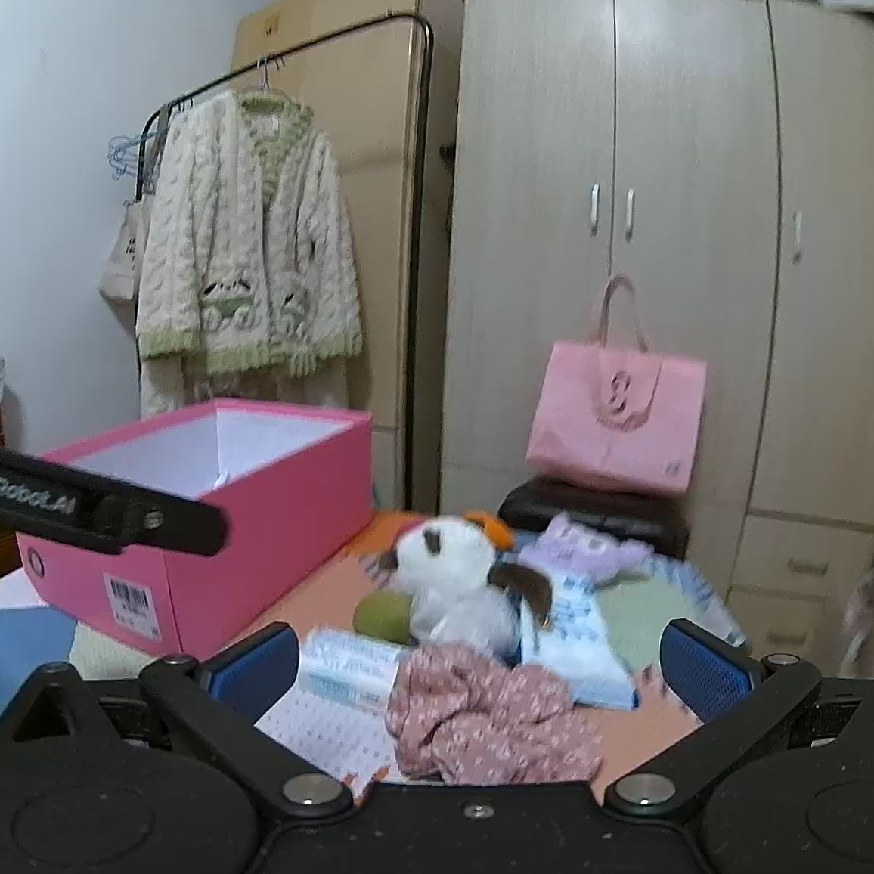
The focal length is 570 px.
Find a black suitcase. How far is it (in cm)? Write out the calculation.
Pixel: (652, 519)
Endpoints: (505, 498), (688, 531)
Apparent size = √((688 - 505)² + (531 - 498)²) = 186 px
True size ≈ 35.0 cm
Distance from the camera = focal length × true size / apparent size = 570 × 35.0 / 186 = 107.3 cm
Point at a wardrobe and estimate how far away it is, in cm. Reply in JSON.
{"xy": [719, 147], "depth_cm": 89.8}
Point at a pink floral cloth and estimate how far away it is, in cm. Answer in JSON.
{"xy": [467, 717], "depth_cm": 24.7}
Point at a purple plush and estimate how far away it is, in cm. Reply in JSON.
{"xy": [571, 547], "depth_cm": 45.2}
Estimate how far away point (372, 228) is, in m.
1.278
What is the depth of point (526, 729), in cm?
25.7
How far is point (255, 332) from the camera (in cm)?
107.4
